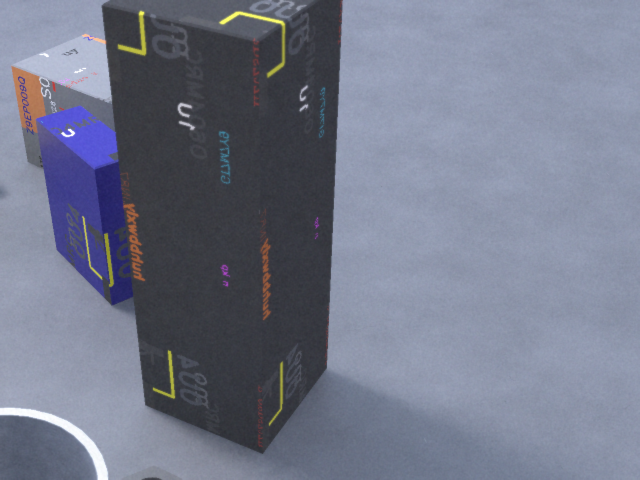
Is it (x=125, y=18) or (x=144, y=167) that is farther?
(x=144, y=167)

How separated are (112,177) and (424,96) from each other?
334 mm

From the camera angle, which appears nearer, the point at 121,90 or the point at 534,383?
the point at 121,90

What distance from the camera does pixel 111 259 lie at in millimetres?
497

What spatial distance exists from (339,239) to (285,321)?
0.171 metres

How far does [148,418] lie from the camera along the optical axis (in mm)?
445

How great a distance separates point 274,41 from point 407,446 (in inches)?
8.12

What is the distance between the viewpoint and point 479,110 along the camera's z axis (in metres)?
0.720

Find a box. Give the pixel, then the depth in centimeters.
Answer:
(228, 201), 35.7 centimeters

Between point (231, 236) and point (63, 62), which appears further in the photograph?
point (63, 62)

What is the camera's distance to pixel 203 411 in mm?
432

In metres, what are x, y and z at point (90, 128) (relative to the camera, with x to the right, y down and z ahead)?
(-0.121, -0.059, 0.496)

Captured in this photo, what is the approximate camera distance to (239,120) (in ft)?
1.098

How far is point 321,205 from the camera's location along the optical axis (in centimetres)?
40.7

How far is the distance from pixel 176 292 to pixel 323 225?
0.071m

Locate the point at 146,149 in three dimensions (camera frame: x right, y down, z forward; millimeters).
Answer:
(-67, -35, 363)

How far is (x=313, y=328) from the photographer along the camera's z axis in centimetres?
44.2

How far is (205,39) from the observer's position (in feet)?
1.061
